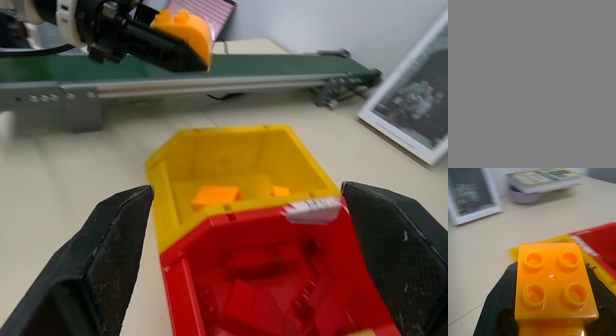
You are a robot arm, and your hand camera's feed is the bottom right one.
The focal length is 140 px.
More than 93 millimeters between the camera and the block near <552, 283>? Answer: no
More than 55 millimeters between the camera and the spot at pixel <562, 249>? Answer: yes
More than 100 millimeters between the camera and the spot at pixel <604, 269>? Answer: yes
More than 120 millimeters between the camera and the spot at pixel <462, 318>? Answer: yes
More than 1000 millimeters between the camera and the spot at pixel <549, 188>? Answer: no
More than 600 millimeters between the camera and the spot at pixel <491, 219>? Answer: no
